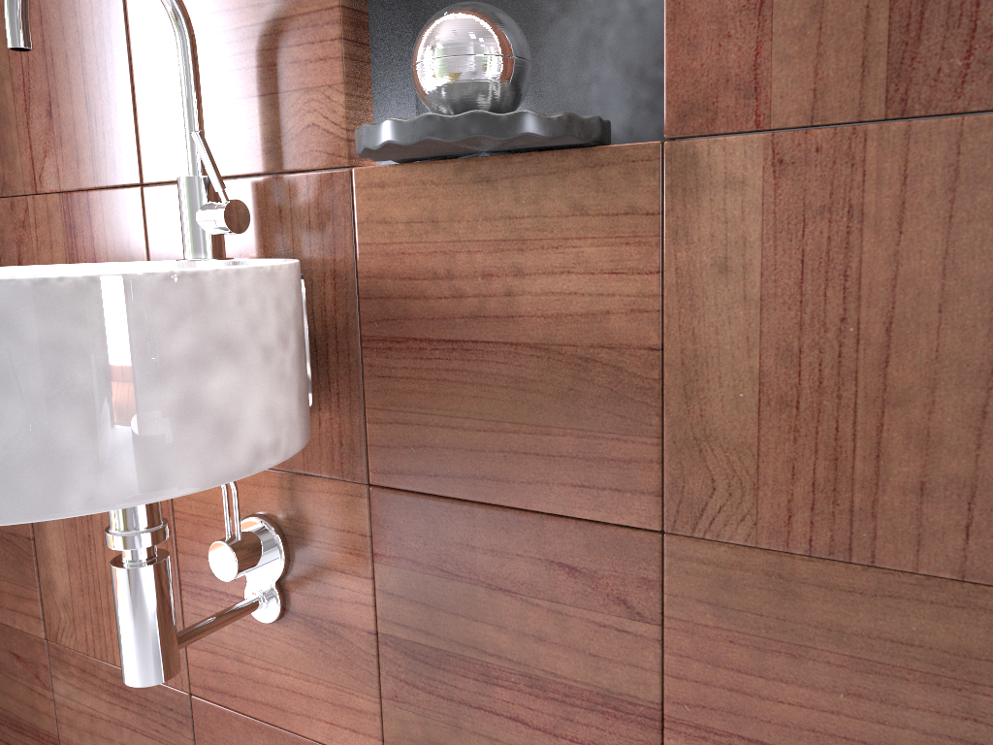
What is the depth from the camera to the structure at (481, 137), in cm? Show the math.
Edge pixels: (356, 142), (608, 121)
True span parallel to the image plane: about 22.2 cm
Span in the image = sqrt((608 - 356)^2 + (142 - 121)^2) = 253 px
Focal length: about 860 px
Distance from the camera = focal length * true span / span in the image = 860 * 22.2 / 253 = 75.5 cm
